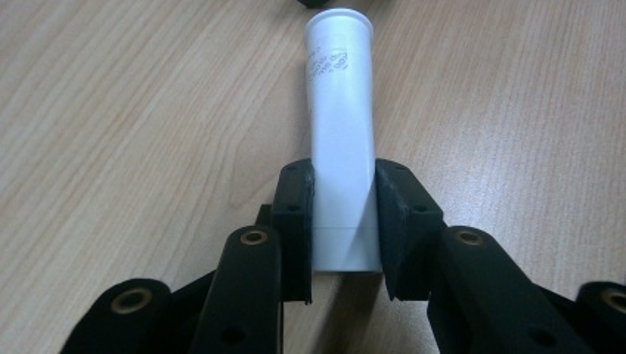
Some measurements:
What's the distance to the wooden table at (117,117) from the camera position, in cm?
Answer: I'd say 13.1 centimetres.
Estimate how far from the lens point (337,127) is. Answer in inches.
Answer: Roughly 3.6 inches.
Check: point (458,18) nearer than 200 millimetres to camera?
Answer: Yep.
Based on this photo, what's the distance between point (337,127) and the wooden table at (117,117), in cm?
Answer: It comes to 9.6 centimetres.
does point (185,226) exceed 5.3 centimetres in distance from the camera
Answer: Yep.
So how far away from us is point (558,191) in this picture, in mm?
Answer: I'd say 112 millimetres.
